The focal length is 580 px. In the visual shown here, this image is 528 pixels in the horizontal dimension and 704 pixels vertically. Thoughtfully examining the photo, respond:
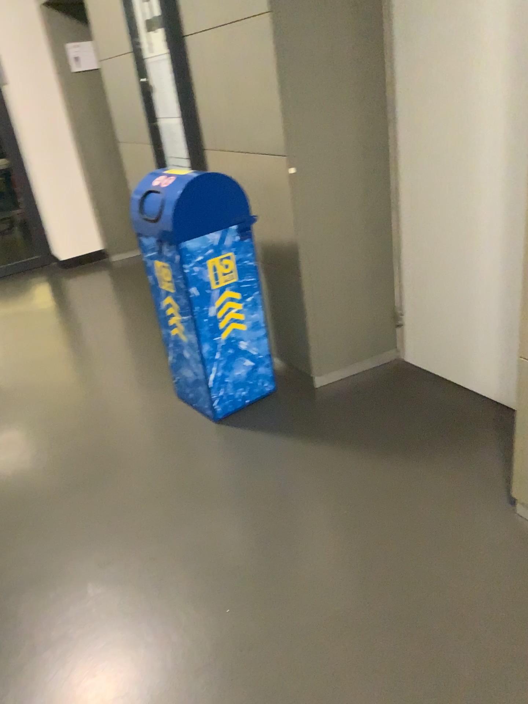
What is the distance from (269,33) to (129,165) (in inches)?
84.9

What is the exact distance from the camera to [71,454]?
2619mm

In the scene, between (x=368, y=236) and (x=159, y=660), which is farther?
(x=368, y=236)

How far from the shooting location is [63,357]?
142 inches

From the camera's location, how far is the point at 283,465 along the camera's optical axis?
2338 millimetres

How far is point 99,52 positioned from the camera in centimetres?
375

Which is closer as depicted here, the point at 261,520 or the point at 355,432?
the point at 261,520

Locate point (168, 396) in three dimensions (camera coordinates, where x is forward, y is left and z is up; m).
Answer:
(2.97, 0.48, -0.26)

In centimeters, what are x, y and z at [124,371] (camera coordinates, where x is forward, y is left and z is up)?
(331, 79, -15)

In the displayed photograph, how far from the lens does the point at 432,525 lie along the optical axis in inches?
75.6

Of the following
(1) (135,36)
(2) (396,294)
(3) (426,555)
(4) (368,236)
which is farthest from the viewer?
(1) (135,36)

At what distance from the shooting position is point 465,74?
2.10m

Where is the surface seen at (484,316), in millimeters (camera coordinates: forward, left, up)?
(2393, -906, 115)

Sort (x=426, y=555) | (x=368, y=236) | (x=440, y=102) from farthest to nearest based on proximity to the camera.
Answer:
(x=368, y=236) > (x=440, y=102) > (x=426, y=555)

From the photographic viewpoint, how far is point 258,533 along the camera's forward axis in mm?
2002

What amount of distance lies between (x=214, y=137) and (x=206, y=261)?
0.82 metres

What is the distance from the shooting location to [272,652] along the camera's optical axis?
1582 millimetres

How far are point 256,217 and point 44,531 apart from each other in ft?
5.20

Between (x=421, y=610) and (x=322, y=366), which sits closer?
(x=421, y=610)

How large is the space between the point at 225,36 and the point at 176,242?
0.95 m

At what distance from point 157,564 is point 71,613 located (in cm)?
29

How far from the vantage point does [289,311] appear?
2.74m

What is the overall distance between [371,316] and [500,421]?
2.49ft
